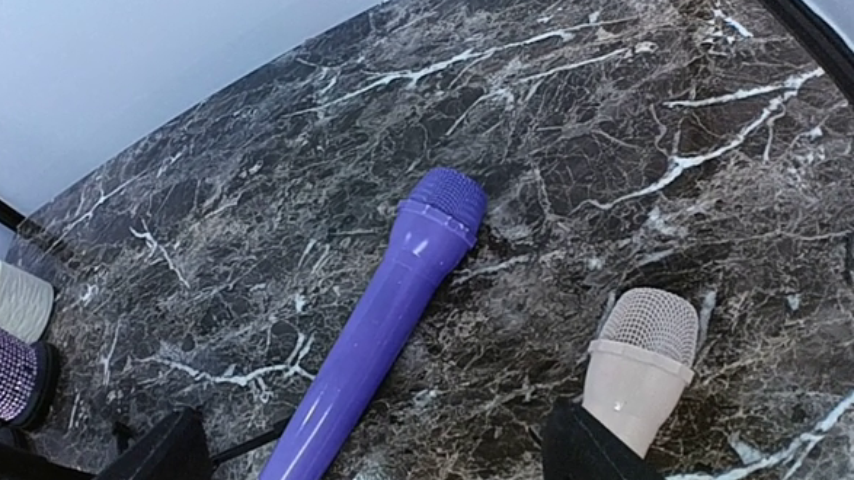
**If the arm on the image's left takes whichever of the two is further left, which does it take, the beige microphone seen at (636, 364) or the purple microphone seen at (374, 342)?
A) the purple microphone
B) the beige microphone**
A

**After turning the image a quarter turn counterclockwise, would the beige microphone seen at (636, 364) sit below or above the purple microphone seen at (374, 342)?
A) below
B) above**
B

